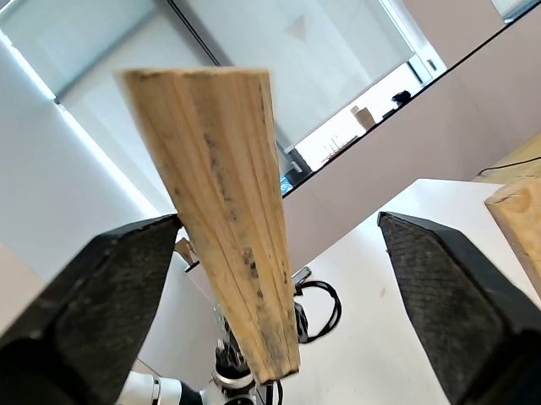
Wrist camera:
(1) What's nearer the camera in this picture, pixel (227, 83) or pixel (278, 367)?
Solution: pixel (227, 83)
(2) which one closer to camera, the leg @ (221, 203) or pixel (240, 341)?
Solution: leg @ (221, 203)
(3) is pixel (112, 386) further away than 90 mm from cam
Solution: no
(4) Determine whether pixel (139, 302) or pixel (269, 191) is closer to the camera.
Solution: pixel (139, 302)
